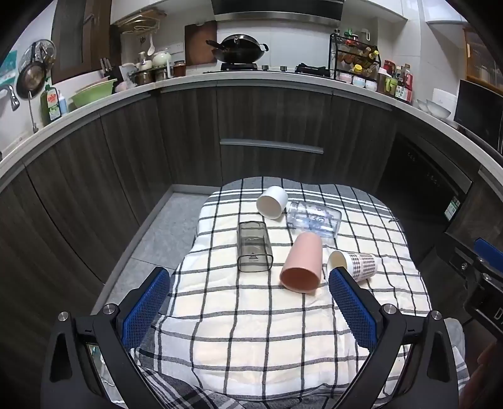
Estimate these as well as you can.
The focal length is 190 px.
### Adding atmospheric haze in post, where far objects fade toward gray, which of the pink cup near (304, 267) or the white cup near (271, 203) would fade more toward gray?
the white cup

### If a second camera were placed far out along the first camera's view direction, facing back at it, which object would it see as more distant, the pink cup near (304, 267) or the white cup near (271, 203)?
the pink cup

